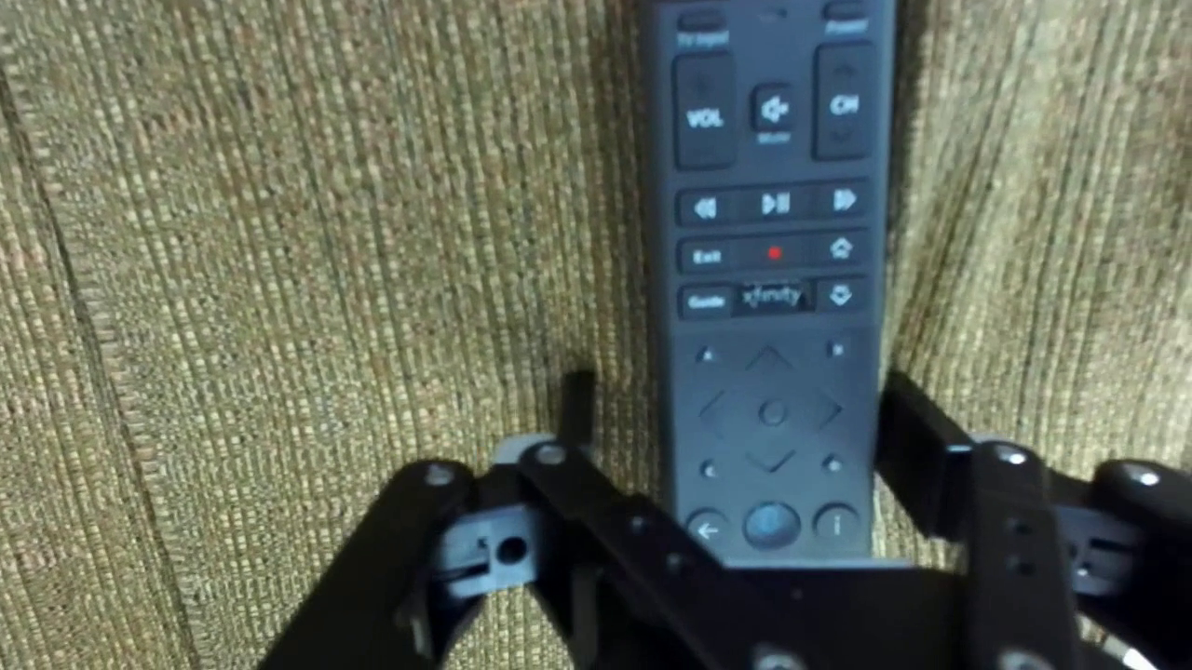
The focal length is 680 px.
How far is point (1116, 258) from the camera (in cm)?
14.6
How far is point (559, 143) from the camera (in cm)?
13.9
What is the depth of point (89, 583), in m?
0.166
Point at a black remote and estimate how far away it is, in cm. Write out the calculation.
Pixel: (767, 68)
Opposite edges: (653, 283), (883, 283)
Size in the image = 883 - 653 = 230 px
Actual size ≈ 4.5 cm
Distance = focal length × actual size / size in the image = 680 × 4.5 / 230 = 13.3 cm
